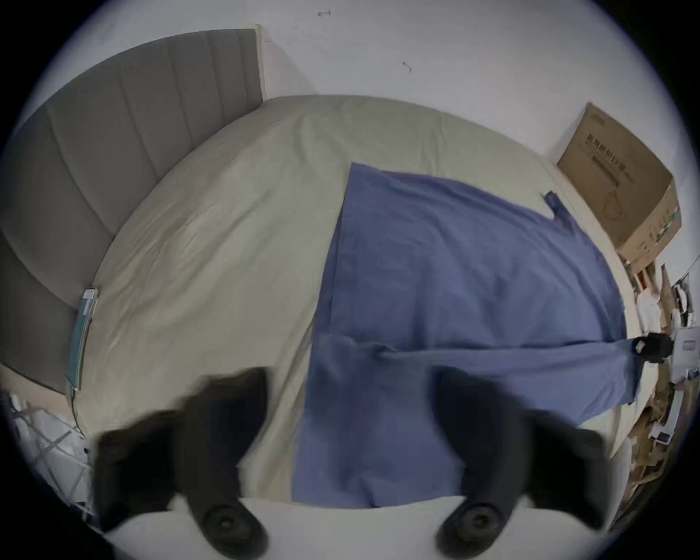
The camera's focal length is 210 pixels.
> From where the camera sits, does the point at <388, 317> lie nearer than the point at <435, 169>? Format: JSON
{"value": true}
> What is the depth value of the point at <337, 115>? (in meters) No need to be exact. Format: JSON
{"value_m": 0.43}
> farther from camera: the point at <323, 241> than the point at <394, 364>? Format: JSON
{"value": true}
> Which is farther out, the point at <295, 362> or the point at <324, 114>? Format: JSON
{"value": "point at <324, 114>"}
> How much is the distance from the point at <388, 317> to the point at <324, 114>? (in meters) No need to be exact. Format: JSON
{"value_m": 0.55}
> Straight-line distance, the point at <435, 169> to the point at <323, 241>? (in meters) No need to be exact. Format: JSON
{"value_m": 0.25}
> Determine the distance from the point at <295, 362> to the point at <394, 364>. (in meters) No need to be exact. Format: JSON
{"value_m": 0.08}
